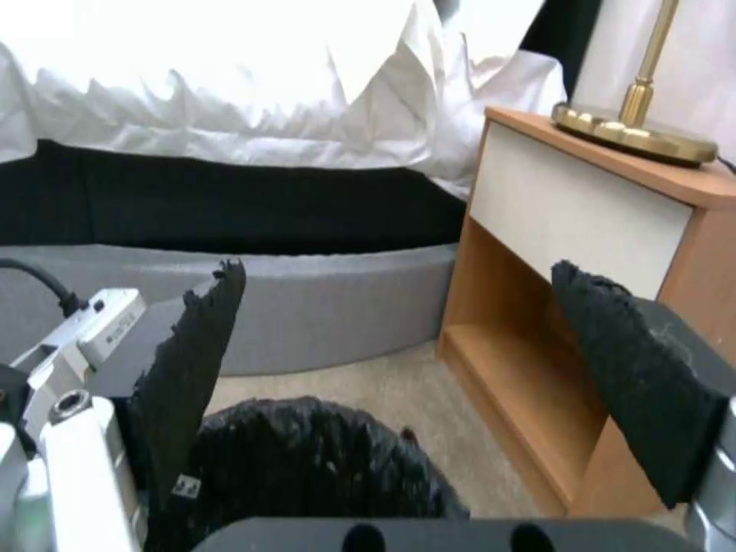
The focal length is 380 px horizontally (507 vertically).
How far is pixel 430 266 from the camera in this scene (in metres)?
0.81

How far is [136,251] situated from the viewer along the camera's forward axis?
627mm

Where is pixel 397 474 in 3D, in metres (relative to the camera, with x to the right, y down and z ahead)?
(0.023, 0.118, 0.295)

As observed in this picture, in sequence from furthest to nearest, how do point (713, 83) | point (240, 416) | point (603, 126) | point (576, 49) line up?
point (576, 49), point (713, 83), point (603, 126), point (240, 416)

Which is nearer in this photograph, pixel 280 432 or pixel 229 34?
pixel 280 432

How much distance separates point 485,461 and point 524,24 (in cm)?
66.6

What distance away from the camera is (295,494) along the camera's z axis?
31.5cm

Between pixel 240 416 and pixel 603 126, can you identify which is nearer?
pixel 240 416

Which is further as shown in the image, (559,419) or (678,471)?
(559,419)

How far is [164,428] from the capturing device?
79 millimetres

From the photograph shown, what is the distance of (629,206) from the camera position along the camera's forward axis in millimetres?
467

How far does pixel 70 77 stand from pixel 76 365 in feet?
1.37

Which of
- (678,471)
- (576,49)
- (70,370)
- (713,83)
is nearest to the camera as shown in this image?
(678,471)

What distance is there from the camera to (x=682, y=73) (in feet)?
2.31

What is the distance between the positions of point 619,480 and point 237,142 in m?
0.71

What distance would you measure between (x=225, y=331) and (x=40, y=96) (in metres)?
0.56

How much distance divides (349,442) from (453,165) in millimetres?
572

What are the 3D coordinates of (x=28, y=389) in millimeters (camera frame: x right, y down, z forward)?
(-171, 43, 188)

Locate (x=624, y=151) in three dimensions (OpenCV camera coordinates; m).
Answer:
(0.373, -0.137, 0.537)

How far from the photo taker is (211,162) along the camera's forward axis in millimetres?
610

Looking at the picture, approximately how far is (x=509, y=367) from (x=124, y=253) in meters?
0.74

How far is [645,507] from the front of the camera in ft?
2.06

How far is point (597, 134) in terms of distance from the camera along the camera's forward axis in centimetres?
54.6
